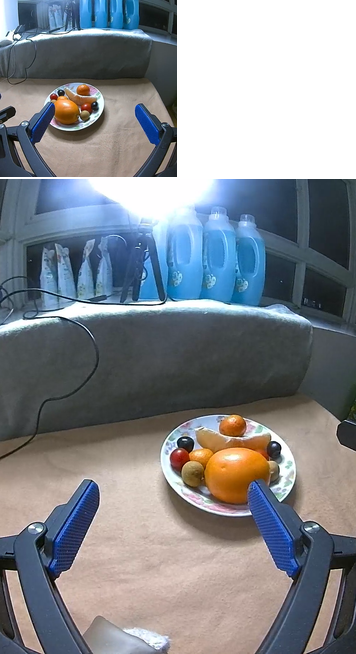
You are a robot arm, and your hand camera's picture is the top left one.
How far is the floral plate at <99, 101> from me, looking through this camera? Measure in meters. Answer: 0.27 meters
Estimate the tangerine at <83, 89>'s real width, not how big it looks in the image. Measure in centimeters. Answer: 4 centimeters
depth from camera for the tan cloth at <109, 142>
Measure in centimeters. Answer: 19 centimeters
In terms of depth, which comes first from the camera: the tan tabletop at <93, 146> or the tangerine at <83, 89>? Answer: the tan tabletop
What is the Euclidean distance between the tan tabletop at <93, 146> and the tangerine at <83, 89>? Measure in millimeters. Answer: 163 millimeters
